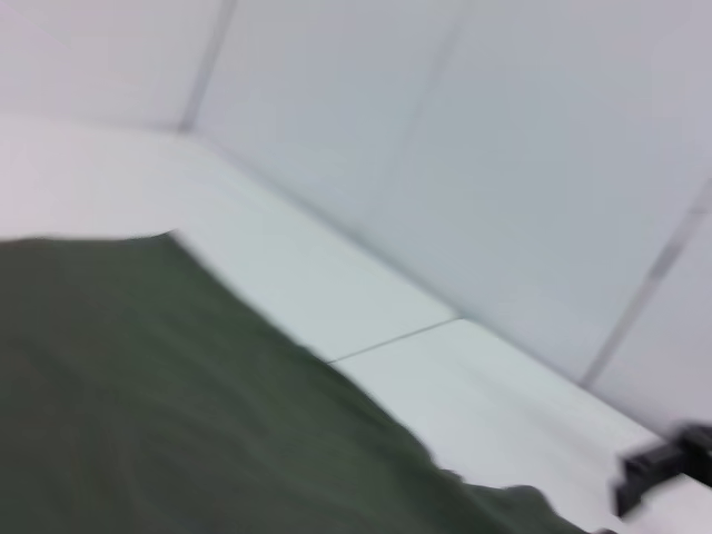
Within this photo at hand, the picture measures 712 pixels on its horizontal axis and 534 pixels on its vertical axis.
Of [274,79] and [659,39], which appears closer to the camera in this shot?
[659,39]

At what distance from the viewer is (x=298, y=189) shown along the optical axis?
1.03 meters

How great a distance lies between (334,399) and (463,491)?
0.13 m

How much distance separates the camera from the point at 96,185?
0.82m

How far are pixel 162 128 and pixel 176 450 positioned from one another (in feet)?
2.44

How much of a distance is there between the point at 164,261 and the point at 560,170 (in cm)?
48.4

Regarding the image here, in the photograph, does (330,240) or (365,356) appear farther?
(330,240)

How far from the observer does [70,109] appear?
0.94 m

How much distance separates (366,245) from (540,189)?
0.26 m

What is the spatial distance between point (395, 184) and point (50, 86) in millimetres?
478

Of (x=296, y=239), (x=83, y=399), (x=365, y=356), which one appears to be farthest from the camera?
(x=296, y=239)

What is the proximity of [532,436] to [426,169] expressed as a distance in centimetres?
40.0

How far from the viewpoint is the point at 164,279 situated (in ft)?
2.16

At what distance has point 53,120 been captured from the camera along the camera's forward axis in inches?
36.83

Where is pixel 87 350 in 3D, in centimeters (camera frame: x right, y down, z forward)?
(-19.5, 6.0, 51.0)

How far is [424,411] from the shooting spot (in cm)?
63.6

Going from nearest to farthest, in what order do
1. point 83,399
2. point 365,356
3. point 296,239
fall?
point 83,399 < point 365,356 < point 296,239

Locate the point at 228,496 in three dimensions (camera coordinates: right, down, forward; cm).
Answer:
(-7.6, 14.4, 43.3)

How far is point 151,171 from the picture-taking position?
0.94 meters

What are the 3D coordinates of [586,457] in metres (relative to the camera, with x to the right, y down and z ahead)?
(0.236, 0.185, 0.676)

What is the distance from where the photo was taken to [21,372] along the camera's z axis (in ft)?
1.51

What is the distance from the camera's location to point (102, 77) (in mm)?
958

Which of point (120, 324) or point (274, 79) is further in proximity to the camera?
point (274, 79)
